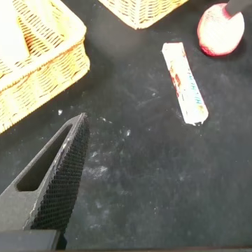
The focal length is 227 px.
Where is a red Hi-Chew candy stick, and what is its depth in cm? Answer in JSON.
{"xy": [185, 80], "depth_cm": 31.1}
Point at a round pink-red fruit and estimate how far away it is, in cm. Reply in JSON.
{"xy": [221, 29], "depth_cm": 31.6}
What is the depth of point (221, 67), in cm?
35.5
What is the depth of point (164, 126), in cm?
30.0
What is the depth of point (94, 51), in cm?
33.7
